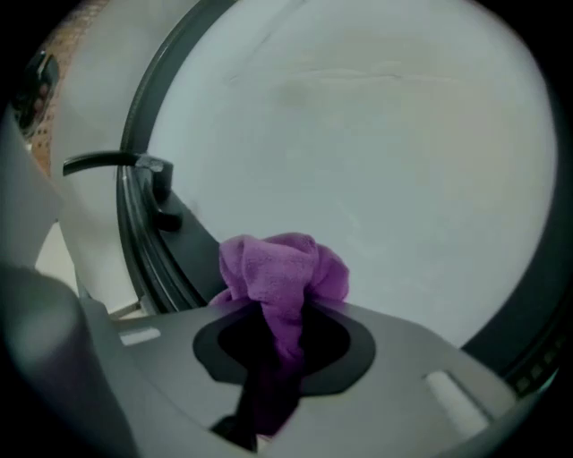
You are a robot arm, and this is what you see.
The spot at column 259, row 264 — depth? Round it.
3 inches
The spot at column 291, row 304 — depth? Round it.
3 inches
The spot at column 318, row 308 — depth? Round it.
3 inches
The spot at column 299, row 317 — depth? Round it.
3 inches
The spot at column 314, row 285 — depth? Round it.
4 inches
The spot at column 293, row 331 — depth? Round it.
3 inches
